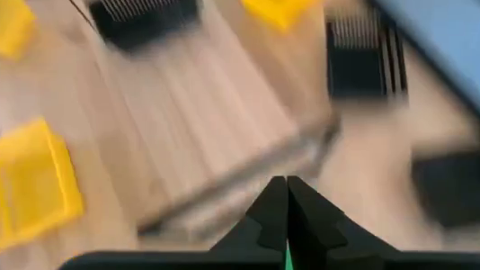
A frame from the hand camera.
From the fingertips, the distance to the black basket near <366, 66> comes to 409 mm.
